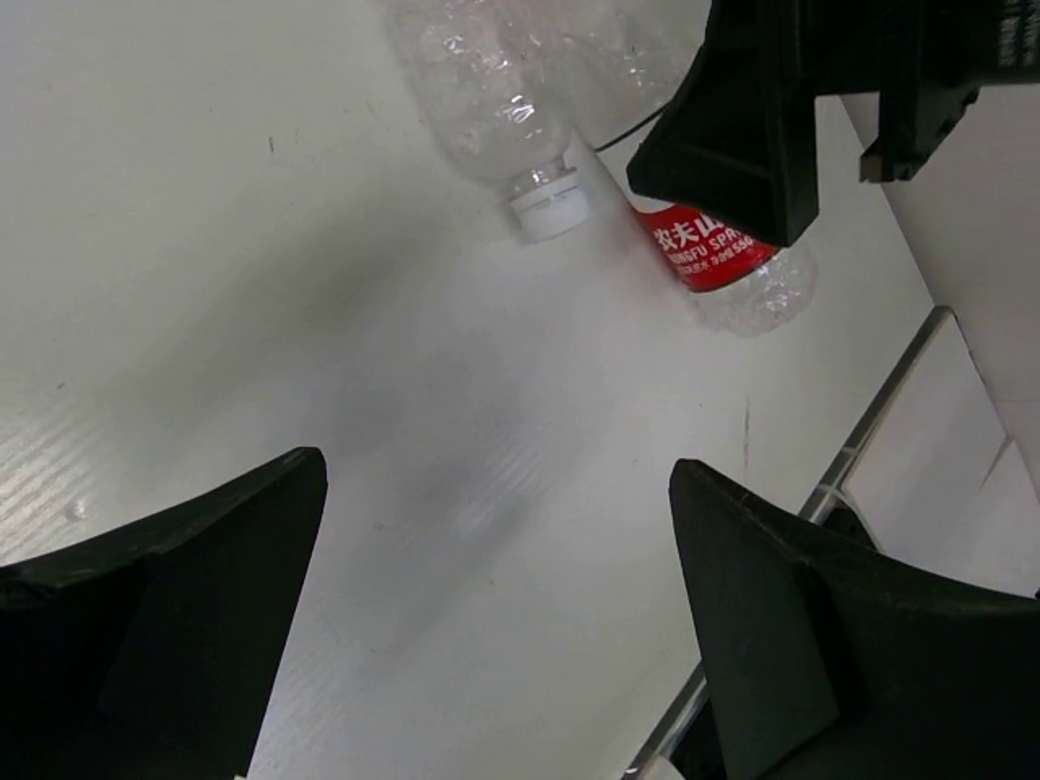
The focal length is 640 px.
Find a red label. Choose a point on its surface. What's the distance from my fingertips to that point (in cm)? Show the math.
Where the fingertips would meet: at (493, 467), depth ≈ 14.9 cm
Red label: at (715, 260), depth ≈ 31.1 cm
Forward = object depth − fingertip depth = 31.1 − 14.9 = 16.2 cm
Right of the fingertips ≈ 10.2 cm
Down from the fingertips ≈ -8.3 cm
Straight-line distance = √(forward² + right² + down²) = √(16.2² + 10.2² + (-8.3)²) = 20.9 cm
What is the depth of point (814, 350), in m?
0.417
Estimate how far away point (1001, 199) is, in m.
0.421
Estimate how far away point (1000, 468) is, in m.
0.527
